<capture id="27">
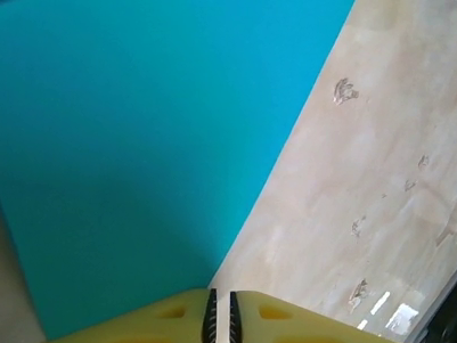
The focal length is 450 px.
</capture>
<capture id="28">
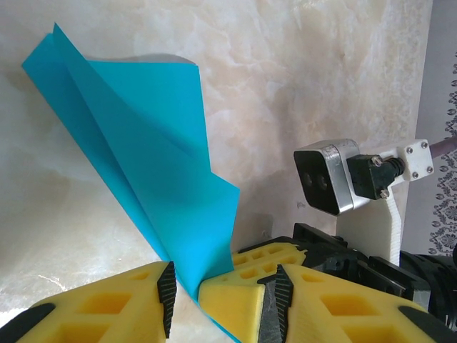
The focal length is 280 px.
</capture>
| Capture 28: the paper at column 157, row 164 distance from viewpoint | 0.127 m |
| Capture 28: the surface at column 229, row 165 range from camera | 0.175 m |
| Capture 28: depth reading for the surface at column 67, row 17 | 0.104 m |
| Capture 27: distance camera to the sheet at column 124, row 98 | 0.062 m |
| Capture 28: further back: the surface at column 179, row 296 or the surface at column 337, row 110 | the surface at column 337, row 110 |
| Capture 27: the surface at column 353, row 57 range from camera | 0.105 m |
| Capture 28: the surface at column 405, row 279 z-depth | 0.135 m |
